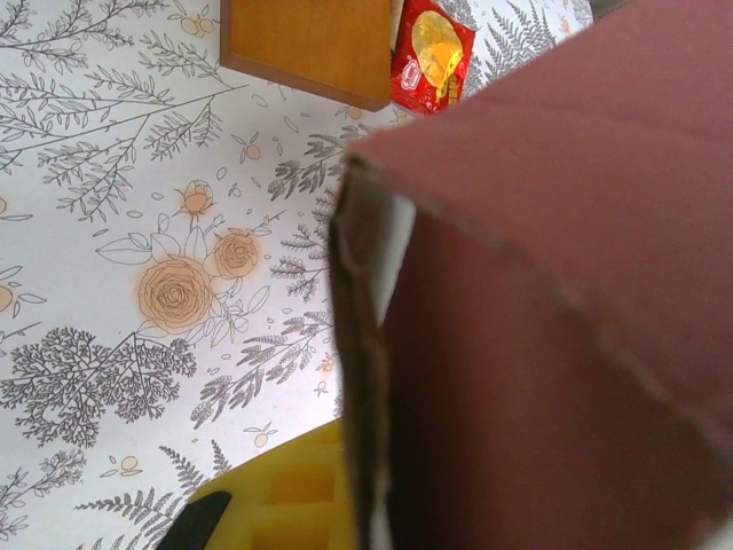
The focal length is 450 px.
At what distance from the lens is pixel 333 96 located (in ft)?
1.016

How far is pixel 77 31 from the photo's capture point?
222mm

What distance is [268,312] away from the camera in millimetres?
281

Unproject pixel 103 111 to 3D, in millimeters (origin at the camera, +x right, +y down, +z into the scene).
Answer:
(-138, -85, 228)

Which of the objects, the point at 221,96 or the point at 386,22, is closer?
the point at 221,96

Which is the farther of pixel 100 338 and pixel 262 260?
pixel 262 260

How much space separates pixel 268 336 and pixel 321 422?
0.072m

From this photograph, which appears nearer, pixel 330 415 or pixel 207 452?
pixel 207 452

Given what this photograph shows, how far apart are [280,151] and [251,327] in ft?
0.374

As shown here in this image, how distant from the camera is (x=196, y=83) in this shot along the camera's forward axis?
257mm

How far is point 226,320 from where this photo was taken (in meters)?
0.265

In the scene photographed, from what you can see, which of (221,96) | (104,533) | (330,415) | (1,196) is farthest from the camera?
(330,415)

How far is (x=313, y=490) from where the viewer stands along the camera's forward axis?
73 mm

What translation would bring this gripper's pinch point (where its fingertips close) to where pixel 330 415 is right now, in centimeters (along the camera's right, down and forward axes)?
(-2.9, 6.2, 21.4)

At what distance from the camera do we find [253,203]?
0.910ft

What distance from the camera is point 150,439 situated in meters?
0.238

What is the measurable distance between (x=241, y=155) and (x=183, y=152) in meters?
0.034

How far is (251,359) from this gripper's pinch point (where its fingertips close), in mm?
196

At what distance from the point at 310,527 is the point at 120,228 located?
22.0 cm

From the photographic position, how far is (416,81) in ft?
1.142

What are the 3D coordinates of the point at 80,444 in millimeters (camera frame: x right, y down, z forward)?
(-143, 83, 218)

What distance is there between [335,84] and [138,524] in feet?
0.931

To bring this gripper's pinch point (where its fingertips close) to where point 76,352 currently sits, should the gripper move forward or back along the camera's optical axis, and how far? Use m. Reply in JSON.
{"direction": "forward", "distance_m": 0.124}

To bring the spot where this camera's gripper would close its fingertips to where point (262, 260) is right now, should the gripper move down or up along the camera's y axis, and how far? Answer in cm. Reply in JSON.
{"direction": "up", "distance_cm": 4.4}

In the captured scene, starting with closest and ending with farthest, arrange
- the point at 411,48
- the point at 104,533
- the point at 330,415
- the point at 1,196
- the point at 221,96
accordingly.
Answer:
the point at 1,196 < the point at 104,533 < the point at 221,96 < the point at 330,415 < the point at 411,48

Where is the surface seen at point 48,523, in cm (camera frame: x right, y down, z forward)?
(-15.3, 11.7, 21.0)
